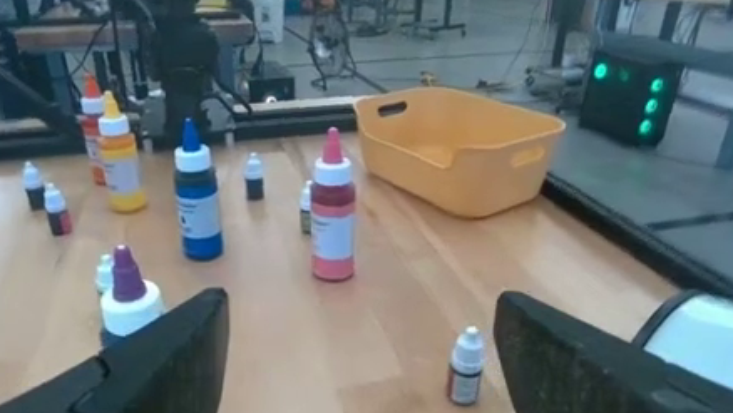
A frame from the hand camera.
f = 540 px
In camera coordinates, the spot at pixel column 670, row 137 has a depth of 3.21 m.
The vector from the spot at pixel column 522, row 37 to the spot at pixel column 263, row 71 has a length of 1.91 m.
Comparing how far the spot at pixel column 379, row 335 and the spot at pixel column 586, row 106 are from the camera, the farther is the spot at pixel column 586, row 106.
